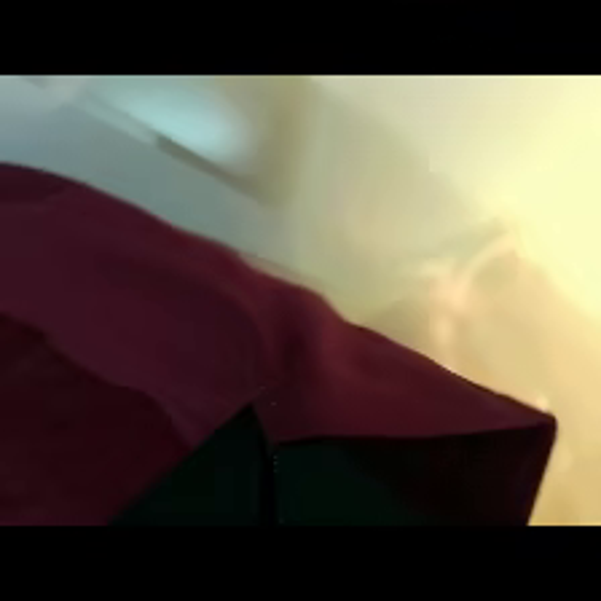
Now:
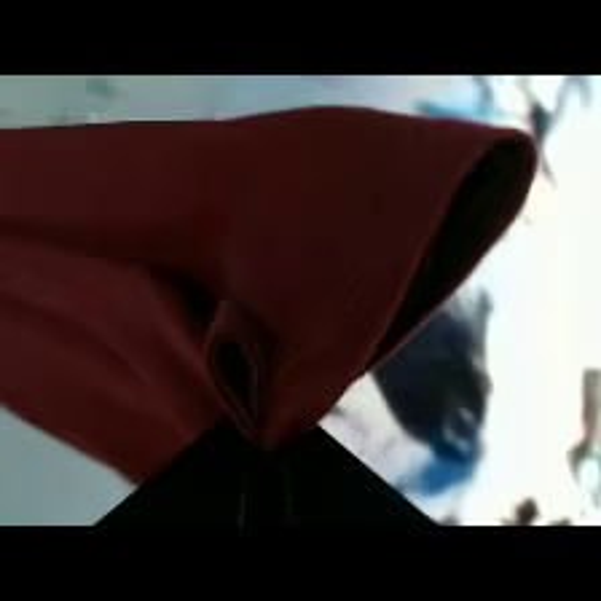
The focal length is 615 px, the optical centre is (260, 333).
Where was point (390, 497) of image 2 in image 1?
on the gripper
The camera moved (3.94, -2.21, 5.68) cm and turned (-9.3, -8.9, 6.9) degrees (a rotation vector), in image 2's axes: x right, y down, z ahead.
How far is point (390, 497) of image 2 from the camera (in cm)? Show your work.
In image 1: it moves with the camera, so can't triangulate
Depth ~ 11.1 cm
